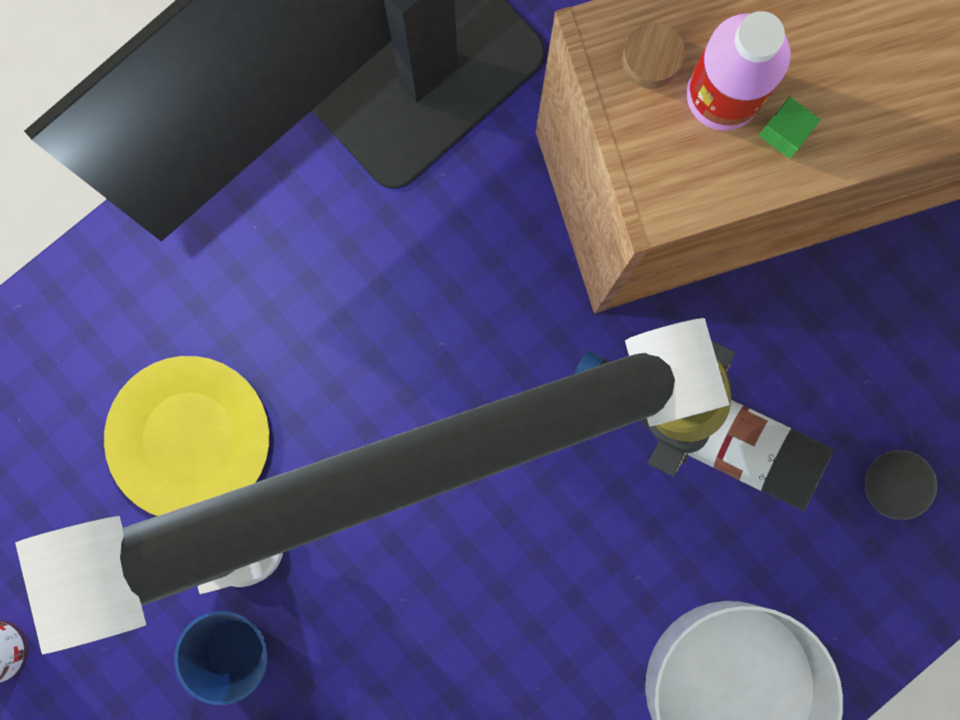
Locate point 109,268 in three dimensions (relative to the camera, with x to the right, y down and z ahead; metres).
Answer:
(-0.369, -0.091, 1.419)

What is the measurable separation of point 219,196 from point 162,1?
34.71 inches

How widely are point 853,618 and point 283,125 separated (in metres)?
0.718

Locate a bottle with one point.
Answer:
(738, 70)

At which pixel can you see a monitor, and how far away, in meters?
(268,78), 1.132 meters

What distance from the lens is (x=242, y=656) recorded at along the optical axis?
1381 millimetres

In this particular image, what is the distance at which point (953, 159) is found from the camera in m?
1.240

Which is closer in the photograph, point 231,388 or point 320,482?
point 320,482

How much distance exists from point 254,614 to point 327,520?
0.569 m

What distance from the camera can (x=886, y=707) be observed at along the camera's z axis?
209.1 cm

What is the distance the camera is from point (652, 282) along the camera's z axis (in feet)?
4.618

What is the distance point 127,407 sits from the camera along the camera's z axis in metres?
1.394

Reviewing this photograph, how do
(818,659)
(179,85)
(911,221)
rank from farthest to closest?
1. (911,221)
2. (818,659)
3. (179,85)

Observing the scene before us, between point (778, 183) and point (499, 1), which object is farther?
point (499, 1)

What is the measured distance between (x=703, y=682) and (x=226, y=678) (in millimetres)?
460

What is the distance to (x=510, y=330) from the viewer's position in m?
1.414

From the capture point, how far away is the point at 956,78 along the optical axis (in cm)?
106.6

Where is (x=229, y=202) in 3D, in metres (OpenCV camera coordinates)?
(-0.250, -0.157, 1.425)

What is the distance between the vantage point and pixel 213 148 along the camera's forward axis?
1.172 metres
